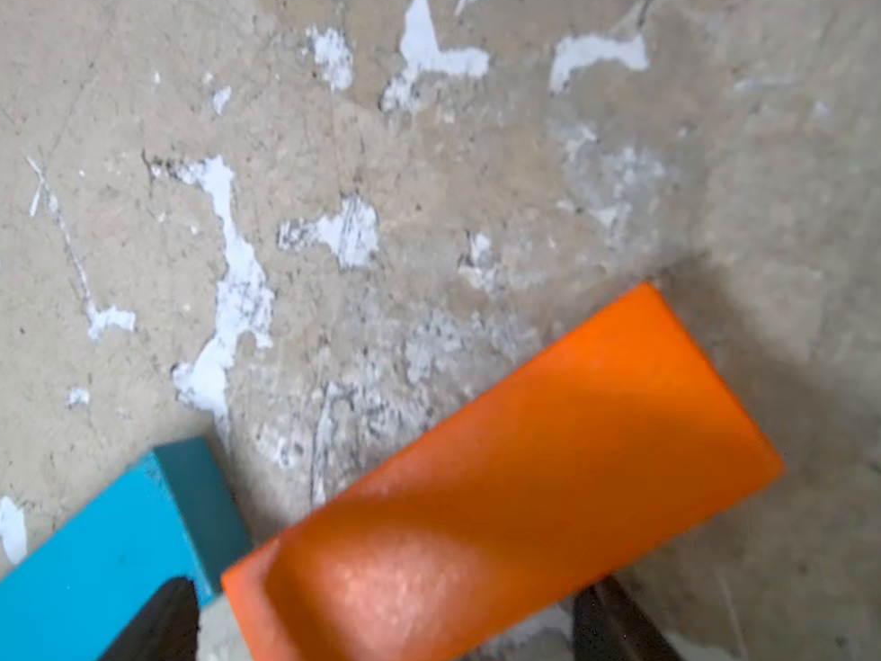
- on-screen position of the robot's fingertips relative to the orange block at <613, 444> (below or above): Below.
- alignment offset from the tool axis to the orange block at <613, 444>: 3.1 centimetres right and 2.9 centimetres up.
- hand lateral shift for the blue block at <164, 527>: 4.3 centimetres left.
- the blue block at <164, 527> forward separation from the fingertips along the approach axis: 2.0 centimetres.
